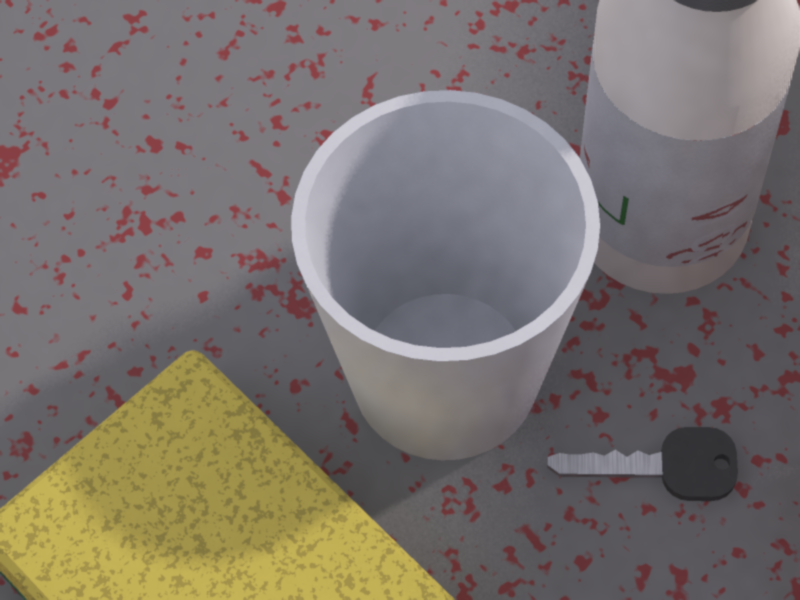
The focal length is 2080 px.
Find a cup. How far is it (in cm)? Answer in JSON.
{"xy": [445, 263], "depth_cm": 51.8}
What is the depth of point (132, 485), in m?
0.484
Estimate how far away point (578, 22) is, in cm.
57.0
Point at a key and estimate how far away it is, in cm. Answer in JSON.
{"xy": [672, 464], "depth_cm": 50.8}
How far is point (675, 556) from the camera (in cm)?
50.1
